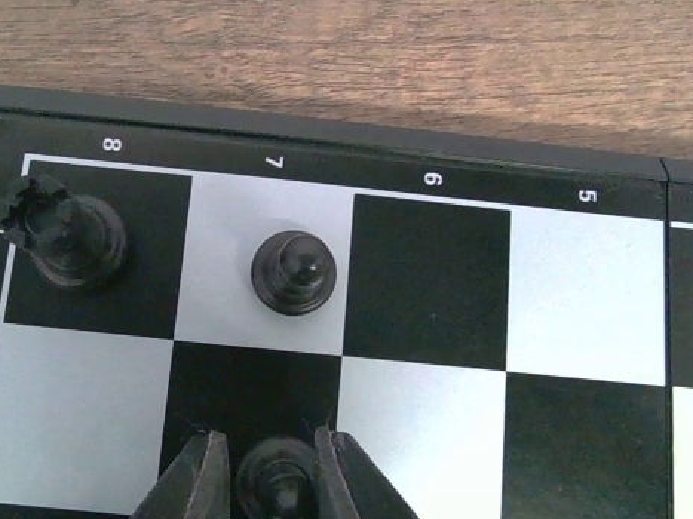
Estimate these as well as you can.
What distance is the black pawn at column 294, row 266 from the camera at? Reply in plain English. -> The black pawn at column 294, row 266 sits about 9.0 centimetres away.
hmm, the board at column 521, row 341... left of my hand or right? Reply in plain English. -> The answer is right.
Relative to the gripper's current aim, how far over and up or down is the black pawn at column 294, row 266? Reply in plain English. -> You'd go 0.3 centimetres right and 3.2 centimetres up.
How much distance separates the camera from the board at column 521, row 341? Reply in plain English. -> Its depth is about 11.1 centimetres.
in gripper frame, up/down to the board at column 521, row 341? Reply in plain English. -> Move 1.0 centimetres up.
